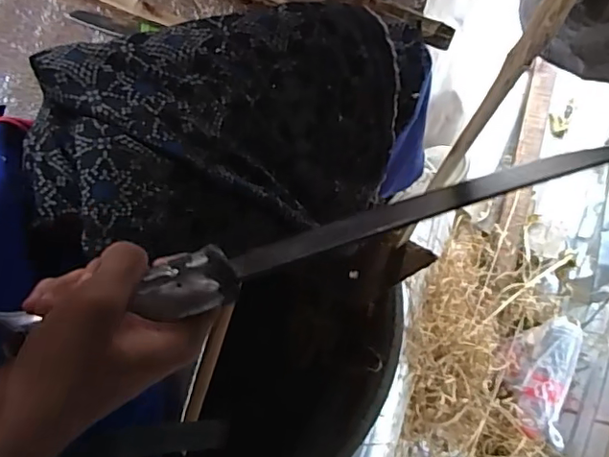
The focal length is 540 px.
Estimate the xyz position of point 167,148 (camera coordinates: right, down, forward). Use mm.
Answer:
(-106, -62, 415)

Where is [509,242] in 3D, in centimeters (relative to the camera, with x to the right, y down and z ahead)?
(42.5, 2.9, 113.7)

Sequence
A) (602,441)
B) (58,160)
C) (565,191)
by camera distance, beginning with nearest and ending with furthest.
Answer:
(58,160) → (602,441) → (565,191)

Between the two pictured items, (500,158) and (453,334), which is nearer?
(453,334)

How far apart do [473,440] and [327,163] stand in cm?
74.5

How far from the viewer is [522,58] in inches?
9.84

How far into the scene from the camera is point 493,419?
101.3 cm

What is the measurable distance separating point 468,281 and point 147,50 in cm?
83.8

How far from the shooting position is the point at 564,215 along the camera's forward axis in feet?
3.83

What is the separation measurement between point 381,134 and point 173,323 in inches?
12.04

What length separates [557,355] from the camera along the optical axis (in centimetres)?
102.1

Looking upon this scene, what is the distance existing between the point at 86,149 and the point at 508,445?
3.039 feet

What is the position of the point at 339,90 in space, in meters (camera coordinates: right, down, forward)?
(0.031, -0.125, 0.492)

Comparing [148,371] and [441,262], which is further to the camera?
[441,262]

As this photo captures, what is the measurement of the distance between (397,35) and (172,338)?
1.277 ft

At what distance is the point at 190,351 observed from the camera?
11.11 inches

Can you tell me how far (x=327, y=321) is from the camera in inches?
29.94

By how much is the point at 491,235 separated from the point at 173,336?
0.99 m

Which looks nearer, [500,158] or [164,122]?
[164,122]

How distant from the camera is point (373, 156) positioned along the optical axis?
515 millimetres

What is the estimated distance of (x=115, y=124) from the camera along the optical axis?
0.42m

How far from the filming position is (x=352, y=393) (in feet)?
2.33

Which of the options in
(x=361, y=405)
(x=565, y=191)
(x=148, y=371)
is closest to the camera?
(x=148, y=371)
